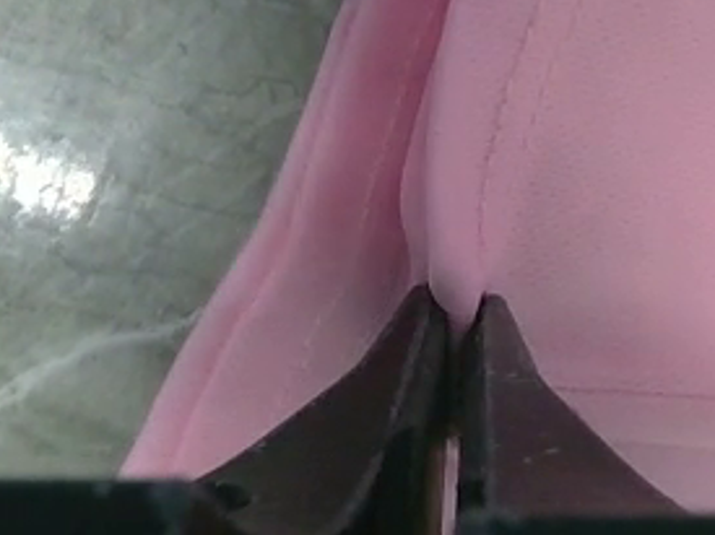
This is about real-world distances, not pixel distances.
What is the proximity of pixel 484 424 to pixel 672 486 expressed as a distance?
0.089 meters

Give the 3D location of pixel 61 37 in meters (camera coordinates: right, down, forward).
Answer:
(-0.038, -0.030, 0.137)

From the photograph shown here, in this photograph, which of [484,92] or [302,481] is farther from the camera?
[484,92]

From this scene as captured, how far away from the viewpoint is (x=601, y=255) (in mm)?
154

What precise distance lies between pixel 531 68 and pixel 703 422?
0.068 m

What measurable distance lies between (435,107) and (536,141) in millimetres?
17

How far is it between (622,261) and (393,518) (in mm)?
92

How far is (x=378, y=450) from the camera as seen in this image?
0.089 meters

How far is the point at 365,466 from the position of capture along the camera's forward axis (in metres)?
0.085

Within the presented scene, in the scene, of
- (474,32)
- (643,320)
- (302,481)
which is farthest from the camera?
(643,320)

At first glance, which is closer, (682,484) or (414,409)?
(414,409)

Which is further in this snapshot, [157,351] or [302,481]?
[157,351]

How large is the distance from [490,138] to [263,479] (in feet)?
0.247

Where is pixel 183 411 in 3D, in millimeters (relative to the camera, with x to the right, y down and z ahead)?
(-25, 21, 157)

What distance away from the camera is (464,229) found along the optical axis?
0.481 feet

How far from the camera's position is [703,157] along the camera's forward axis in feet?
0.488

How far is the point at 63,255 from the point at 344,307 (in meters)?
0.040

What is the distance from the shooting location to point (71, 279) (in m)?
0.150

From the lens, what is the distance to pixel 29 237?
14.7 centimetres

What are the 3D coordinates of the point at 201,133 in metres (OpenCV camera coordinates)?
(-0.021, -0.019, 0.144)

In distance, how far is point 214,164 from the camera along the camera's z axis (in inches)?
5.73

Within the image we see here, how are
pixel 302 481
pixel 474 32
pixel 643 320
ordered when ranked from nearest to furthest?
pixel 302 481 → pixel 474 32 → pixel 643 320

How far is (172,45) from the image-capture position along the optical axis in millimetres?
139
